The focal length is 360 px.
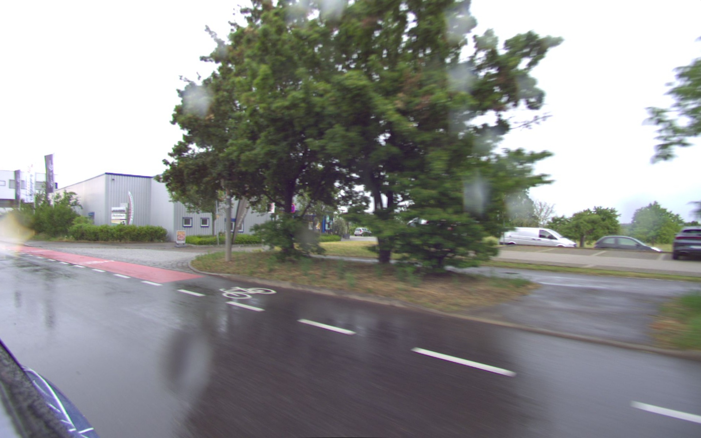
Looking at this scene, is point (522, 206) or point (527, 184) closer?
point (527, 184)

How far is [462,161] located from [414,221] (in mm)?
1603

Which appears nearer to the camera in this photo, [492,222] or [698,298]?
[698,298]

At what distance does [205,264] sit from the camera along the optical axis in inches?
452

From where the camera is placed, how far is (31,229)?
36.0m

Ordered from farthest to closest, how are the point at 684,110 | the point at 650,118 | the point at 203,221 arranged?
the point at 203,221
the point at 650,118
the point at 684,110

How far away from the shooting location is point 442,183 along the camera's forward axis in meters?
7.57

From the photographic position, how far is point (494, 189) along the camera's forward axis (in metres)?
7.74

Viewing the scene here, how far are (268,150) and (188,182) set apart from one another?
18.5ft

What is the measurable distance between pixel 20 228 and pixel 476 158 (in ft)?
160

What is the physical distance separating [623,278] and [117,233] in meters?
30.7

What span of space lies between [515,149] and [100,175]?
36.5 meters

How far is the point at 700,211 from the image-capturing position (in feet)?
20.3

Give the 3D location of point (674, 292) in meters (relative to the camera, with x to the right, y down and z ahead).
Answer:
(6.31, 1.39, 6.97)

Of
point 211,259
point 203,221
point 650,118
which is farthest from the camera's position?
point 203,221

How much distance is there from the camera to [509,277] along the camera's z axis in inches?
336

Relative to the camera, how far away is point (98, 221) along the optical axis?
1331 inches

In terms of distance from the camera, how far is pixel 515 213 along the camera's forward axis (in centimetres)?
780

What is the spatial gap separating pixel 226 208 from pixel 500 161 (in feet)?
27.6

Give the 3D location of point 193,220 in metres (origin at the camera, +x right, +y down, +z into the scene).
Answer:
(-13.42, 0.20, 32.22)

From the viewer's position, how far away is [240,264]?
36.5 feet

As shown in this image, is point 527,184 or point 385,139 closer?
point 527,184

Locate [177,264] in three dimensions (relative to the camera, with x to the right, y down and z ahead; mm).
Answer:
(-5739, 1566, 12448)
